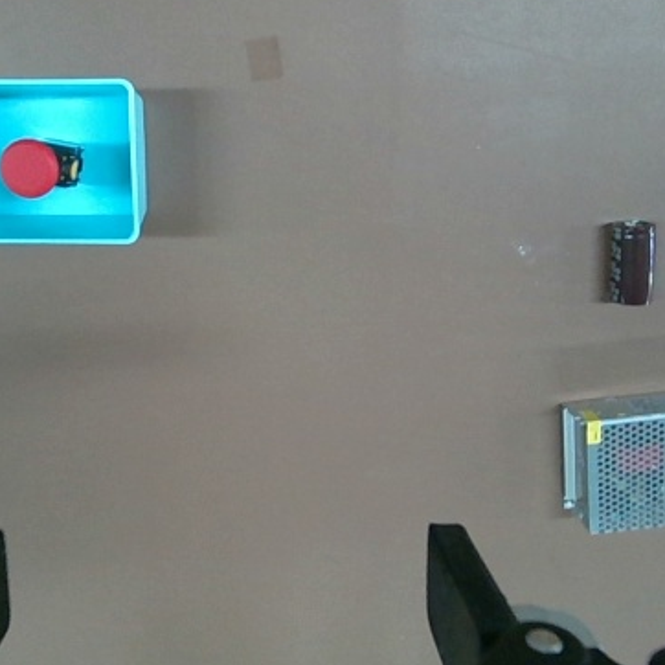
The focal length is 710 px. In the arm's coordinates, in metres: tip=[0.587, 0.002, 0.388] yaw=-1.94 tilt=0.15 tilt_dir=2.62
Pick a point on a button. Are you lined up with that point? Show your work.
Button: at (28, 169)
Going straight down, the gripper lands at: (265, 231)
Gap right in the picture ~ -0.153 m
Gap up in the picture ~ 0.058 m
Picture right, in the arm's axes = (cos(yaw), sin(yaw)) = (cos(-1.94), sin(-1.94)) = (-0.361, -0.933)
Picture up, in the arm's axes = (-sin(yaw), cos(yaw)) = (0.933, -0.361)
Move = gap right * picture right + gap up * picture up = -0.153 * (-0.361, -0.933) + 0.058 * (0.933, -0.361) = (0.109, 0.122) m
Goal = tip + move = (0.587, 0.002) + (0.109, 0.122) = (0.696, 0.124) m
Distance to move = sqrt(0.109**2 + 0.122**2) = 0.164 m
Lined up (within 0.02 m)? 0.164 >= 0.02, so no
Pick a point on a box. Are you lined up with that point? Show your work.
Box: at (140, 158)
Going straight down, the gripper lands at: (265, 231)
Gap right in the picture ~ -0.086 m
Gap up in the picture ~ 0.060 m
Picture right, in the arm's axes = (cos(yaw), sin(yaw)) = (cos(-1.94), sin(-1.94)) = (-0.361, -0.933)
Picture up, in the arm's axes = (-sin(yaw), cos(yaw)) = (0.933, -0.361)
Move = gap right * picture right + gap up * picture up = -0.086 * (-0.361, -0.933) + 0.060 * (0.933, -0.361) = (0.087, 0.059) m
Goal = tip + move = (0.587, 0.002) + (0.087, 0.059) = (0.674, 0.061) m
Distance to move = sqrt(0.087**2 + 0.059**2) = 0.105 m
Lined up (within 0.02 m)? 0.105 >= 0.02, so no
